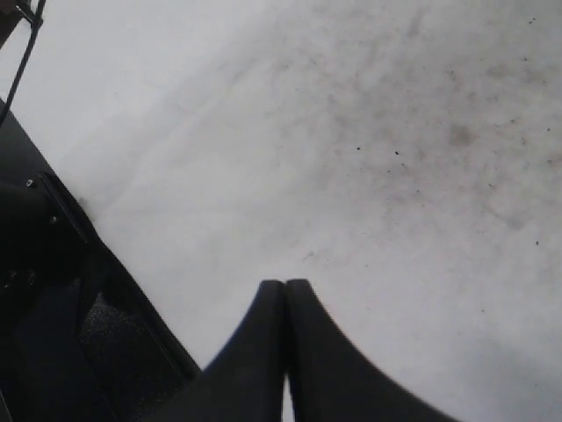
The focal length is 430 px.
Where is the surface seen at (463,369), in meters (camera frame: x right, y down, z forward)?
(0.104, 0.102, 0.250)

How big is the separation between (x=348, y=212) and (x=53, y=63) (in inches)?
17.87

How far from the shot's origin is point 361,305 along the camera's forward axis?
0.288 meters

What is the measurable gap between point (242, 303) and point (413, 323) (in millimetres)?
127

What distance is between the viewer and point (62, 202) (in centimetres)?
45.6

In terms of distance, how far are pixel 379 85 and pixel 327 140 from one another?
0.056m

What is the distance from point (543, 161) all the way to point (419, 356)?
139mm

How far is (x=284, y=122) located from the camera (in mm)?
360

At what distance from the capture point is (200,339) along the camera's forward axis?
0.339 metres

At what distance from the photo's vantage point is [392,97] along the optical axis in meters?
0.320

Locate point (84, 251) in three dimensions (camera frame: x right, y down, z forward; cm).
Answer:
(-19.1, 5.8, 42.0)

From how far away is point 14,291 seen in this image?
0.441m

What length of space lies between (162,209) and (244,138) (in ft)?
0.335

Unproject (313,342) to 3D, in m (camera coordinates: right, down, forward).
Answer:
(0.006, 0.029, 0.084)

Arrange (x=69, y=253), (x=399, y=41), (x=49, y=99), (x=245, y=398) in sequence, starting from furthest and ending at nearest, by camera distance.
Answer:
(x=49, y=99), (x=69, y=253), (x=399, y=41), (x=245, y=398)

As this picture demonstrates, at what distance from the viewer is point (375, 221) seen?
30.0 centimetres

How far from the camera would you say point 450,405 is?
0.249 m

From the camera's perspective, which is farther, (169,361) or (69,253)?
(69,253)

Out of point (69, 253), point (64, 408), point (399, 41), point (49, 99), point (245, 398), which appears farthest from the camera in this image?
point (49, 99)

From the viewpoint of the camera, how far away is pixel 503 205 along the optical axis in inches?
10.43

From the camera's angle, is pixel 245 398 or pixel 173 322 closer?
pixel 245 398

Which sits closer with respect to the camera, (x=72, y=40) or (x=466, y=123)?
(x=466, y=123)

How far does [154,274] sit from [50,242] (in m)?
0.141
